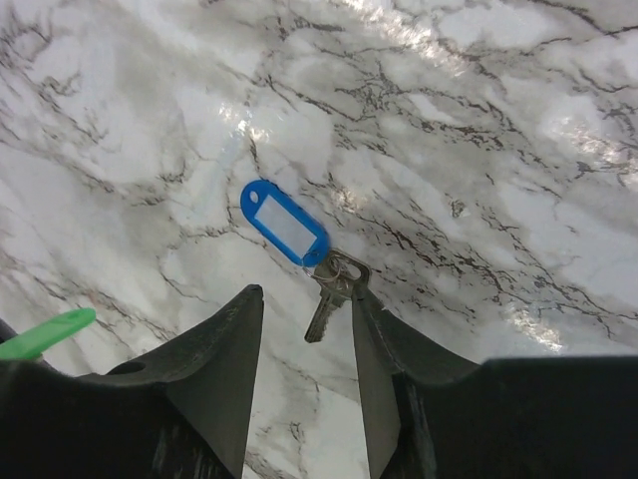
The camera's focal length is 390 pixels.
the blue tag distance to camera ... 18.0 centimetres
required lateral move for the blue tag ... left
L/R of the silver key near 335,293 w.r.t. gripper ... right
the silver key near 335,293 ahead of fingertips along the gripper's axis ... 1.7 centimetres
